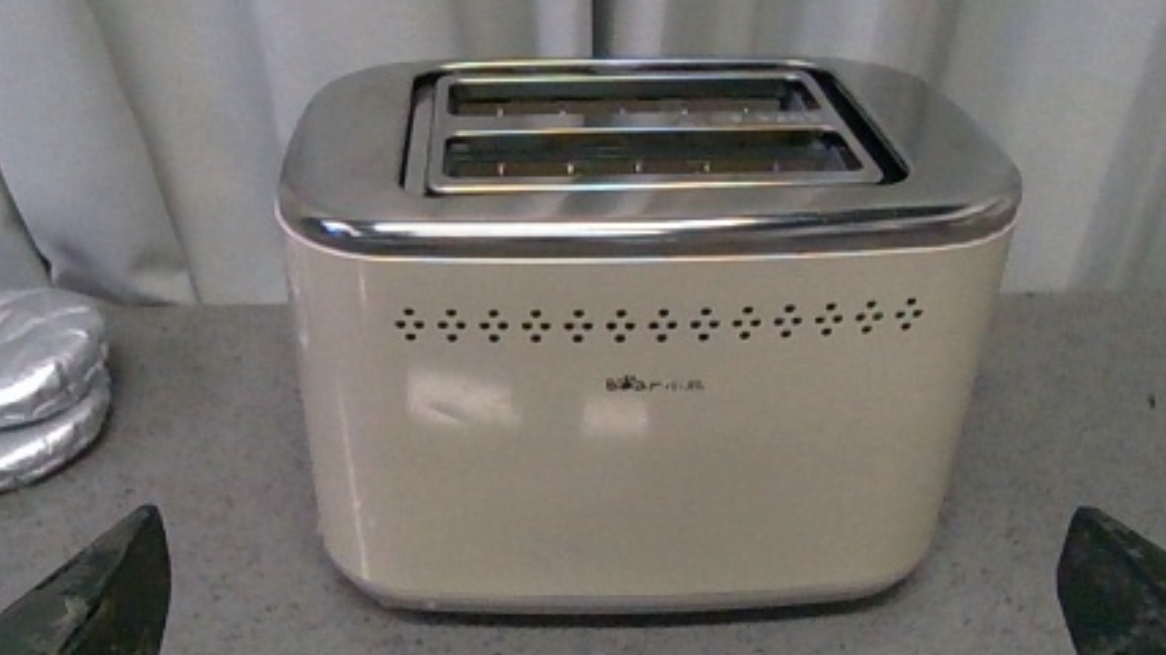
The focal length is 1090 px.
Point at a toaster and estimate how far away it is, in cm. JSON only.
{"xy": [645, 319], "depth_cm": 34.4}
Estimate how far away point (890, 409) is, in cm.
37.3
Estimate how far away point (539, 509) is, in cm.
38.6
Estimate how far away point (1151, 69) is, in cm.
56.8
